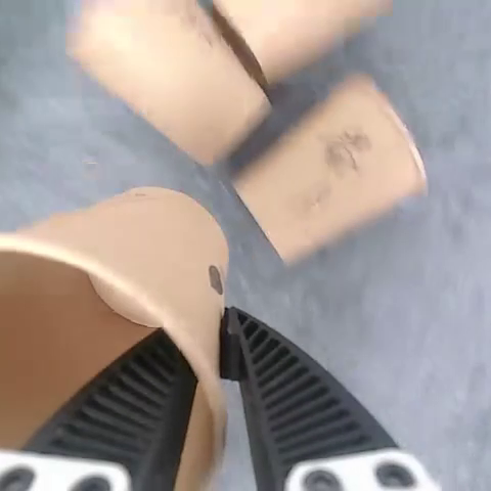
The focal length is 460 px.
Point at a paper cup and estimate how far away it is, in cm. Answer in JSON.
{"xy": [344, 166], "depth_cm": 23.9}
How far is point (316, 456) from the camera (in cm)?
8.0
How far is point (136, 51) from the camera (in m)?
0.227
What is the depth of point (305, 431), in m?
0.086
